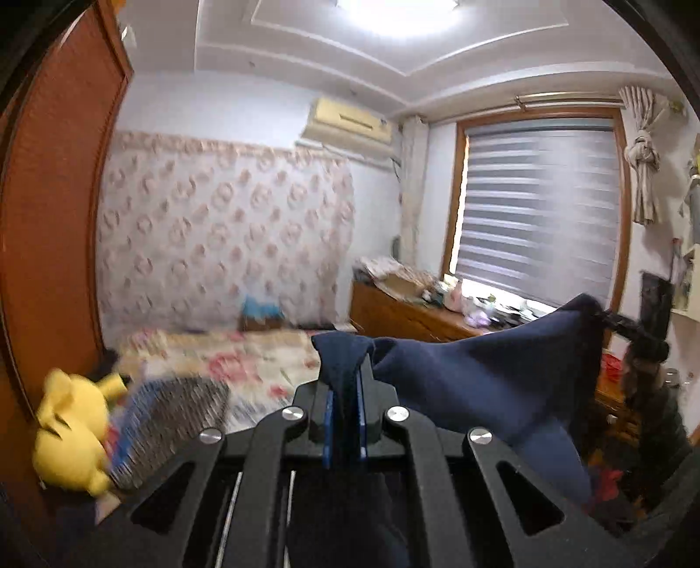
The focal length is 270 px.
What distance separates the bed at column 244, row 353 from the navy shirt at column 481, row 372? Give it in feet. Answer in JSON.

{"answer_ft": 4.5}

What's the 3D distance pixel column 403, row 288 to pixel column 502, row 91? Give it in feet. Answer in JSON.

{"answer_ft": 5.8}

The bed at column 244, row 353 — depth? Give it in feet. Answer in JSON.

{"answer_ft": 4.4}

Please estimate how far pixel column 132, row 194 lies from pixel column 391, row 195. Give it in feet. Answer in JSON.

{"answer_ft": 7.7}

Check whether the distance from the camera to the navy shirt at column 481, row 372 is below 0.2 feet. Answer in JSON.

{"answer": false}

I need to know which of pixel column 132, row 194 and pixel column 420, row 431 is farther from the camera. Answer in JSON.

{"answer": "pixel column 132, row 194"}

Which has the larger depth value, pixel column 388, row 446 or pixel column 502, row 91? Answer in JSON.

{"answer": "pixel column 502, row 91"}

